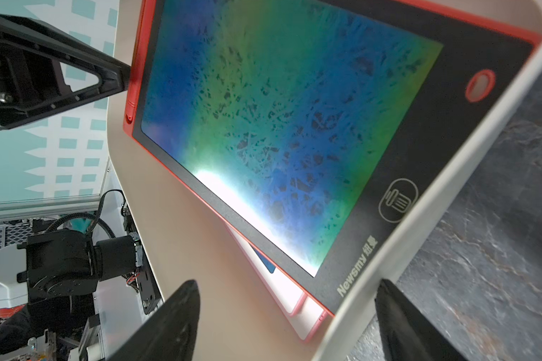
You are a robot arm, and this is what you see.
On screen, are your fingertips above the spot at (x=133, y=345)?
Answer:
Yes.
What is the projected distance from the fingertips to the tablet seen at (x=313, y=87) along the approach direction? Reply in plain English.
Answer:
5.6cm.
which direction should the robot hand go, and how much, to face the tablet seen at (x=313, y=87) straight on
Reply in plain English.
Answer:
About 1.1cm right and 6.7cm up.
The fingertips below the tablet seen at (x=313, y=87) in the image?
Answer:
Yes.
